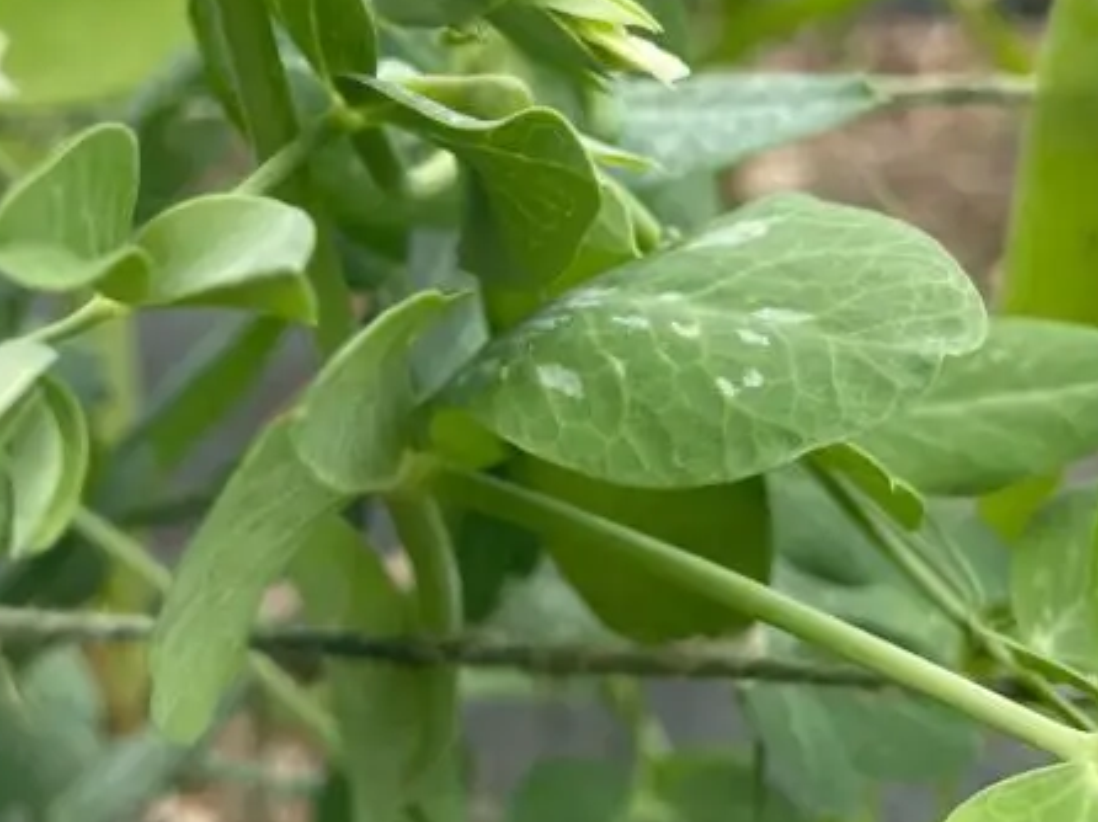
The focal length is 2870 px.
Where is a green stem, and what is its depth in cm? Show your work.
Location: (791, 618)
Edges: (459, 473), (1094, 749)
Apparent span = √((1094 − 459)² + (749 − 473)²) = 692 px
Real span ≈ 7.1 cm
Depth = focal length × real span / apparent span = 2870 × 7.1 / 692 = 29.4 cm
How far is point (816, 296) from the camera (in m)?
0.292
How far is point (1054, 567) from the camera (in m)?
0.327
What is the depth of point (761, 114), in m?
0.335
